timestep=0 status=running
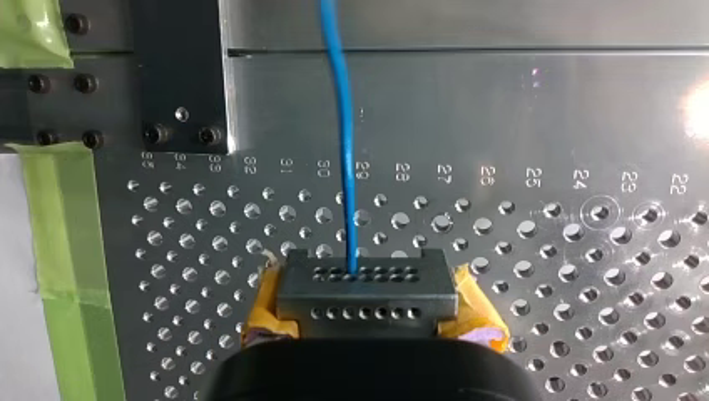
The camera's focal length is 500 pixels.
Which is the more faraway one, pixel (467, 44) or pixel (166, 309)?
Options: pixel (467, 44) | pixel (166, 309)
pixel (166, 309)
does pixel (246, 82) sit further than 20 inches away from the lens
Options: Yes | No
No
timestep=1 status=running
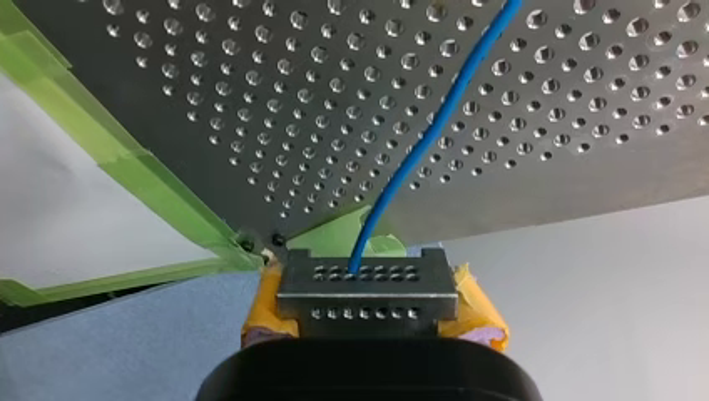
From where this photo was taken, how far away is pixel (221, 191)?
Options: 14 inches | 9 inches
14 inches
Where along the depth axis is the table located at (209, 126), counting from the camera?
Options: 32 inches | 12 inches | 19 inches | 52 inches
12 inches
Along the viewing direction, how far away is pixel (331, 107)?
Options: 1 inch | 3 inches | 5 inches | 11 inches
11 inches
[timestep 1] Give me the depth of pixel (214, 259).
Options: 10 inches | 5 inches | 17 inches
17 inches
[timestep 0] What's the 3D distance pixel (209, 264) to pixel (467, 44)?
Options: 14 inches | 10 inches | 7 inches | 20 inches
7 inches
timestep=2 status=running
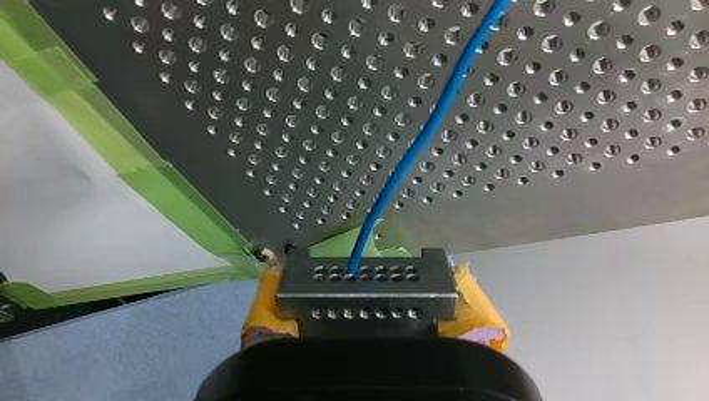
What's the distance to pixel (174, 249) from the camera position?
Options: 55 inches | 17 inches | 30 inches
17 inches
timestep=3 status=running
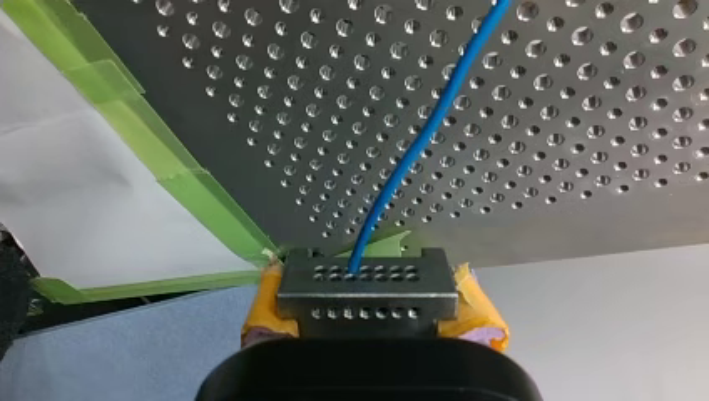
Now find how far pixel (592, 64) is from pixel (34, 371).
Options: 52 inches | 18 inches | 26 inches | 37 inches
26 inches
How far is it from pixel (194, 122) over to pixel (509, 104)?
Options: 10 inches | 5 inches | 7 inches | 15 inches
7 inches
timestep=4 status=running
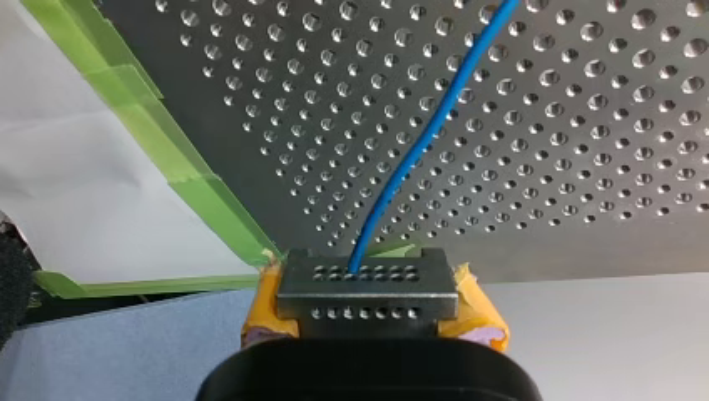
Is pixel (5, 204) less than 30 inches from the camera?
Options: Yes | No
Yes
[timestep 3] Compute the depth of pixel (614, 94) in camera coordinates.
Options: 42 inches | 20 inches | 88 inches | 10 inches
10 inches
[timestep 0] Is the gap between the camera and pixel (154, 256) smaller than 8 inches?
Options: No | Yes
No
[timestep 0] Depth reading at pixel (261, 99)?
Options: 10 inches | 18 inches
10 inches
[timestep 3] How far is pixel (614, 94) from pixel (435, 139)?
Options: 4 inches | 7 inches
4 inches
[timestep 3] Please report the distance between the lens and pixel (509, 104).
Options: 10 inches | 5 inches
10 inches
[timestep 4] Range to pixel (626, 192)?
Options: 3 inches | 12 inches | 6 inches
12 inches
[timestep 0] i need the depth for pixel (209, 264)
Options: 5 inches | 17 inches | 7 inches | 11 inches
11 inches
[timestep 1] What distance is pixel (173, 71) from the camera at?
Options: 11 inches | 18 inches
11 inches
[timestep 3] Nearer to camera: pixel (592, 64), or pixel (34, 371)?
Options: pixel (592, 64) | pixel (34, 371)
pixel (592, 64)
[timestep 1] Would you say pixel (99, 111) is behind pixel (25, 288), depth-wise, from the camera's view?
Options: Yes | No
No
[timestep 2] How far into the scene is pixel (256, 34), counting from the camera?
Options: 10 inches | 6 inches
10 inches
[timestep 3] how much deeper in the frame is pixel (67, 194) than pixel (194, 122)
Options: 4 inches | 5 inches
4 inches
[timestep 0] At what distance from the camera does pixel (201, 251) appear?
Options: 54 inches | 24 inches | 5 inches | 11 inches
11 inches
